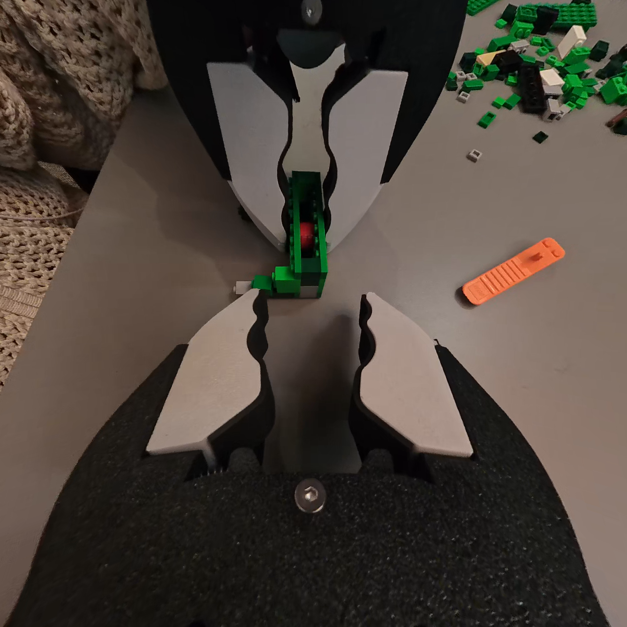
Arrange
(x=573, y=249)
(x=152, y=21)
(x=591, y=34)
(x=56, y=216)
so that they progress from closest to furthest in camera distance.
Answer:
(x=152, y=21), (x=573, y=249), (x=56, y=216), (x=591, y=34)

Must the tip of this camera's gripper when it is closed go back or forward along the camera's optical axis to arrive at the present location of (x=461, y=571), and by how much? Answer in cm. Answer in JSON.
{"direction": "back", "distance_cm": 10.2}

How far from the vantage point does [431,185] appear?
194 millimetres

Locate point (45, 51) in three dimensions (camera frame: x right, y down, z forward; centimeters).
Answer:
(-18.9, -18.5, 18.6)

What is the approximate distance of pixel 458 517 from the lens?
47 millimetres

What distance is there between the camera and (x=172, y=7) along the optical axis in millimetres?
76

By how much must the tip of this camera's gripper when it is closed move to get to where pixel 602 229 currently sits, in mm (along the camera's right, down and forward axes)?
(208, -51, 46)

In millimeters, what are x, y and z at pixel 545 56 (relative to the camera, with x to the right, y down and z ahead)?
(223, -247, 253)

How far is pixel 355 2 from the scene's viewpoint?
0.07m

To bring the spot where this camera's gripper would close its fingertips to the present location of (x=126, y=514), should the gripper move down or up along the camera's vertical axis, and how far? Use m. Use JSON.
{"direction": "down", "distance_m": 0.048}

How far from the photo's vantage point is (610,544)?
0.13 meters

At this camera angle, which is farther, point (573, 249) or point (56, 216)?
point (56, 216)

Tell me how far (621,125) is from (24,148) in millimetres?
462

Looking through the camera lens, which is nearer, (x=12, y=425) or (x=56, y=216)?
(x=12, y=425)

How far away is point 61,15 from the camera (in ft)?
0.52

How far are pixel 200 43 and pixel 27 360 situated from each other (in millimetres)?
169

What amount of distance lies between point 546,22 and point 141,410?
0.45m

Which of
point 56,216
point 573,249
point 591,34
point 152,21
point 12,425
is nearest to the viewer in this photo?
point 152,21

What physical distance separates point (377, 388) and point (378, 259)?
114 millimetres

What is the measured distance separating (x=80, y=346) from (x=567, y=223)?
12.75 inches

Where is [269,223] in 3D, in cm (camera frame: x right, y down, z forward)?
(-2.3, -4.7, 13.8)

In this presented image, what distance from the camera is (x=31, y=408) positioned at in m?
0.13

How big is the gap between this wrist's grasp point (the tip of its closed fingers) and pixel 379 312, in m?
0.04

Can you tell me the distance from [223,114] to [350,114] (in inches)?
1.88

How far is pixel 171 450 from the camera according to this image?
60 millimetres

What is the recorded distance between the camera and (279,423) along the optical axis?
137 millimetres

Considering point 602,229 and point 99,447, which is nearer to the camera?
point 99,447
